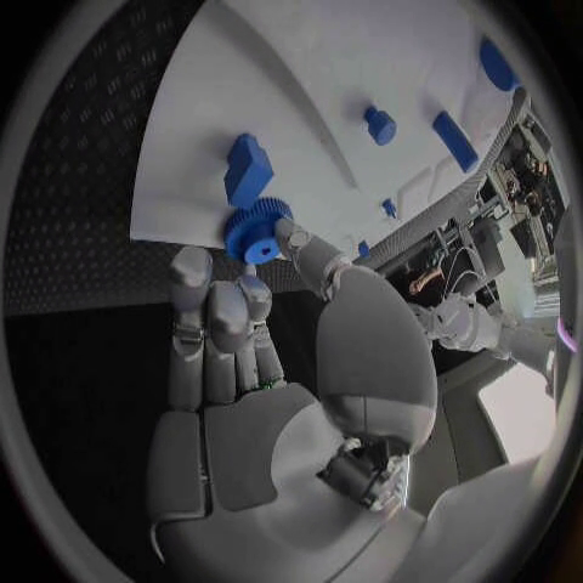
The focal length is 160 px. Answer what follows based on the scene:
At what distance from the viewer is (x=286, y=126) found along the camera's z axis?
0.232ft

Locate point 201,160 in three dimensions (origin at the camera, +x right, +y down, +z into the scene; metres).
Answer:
(-0.045, -0.054, 0.069)

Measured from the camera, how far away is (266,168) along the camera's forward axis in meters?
0.062

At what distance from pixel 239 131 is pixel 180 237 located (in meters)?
0.078

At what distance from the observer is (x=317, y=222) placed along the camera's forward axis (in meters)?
0.172

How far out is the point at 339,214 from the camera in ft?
0.564

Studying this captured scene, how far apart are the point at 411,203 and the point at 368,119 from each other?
196 mm

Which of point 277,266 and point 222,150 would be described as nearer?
point 222,150

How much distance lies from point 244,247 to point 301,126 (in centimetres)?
7.8

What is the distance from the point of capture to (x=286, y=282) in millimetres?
323

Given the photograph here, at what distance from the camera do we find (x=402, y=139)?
0.269 ft

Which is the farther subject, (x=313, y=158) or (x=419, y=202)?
(x=419, y=202)

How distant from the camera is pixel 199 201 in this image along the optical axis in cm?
9.0

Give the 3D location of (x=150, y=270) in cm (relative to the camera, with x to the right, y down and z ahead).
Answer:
(-12.8, -1.6, 12.2)

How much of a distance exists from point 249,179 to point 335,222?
0.148 metres

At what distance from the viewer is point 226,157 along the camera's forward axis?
7.4cm

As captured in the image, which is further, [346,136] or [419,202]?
[419,202]

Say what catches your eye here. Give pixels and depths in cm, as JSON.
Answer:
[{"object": "blue block", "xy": [247, 169], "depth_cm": 5.9}]
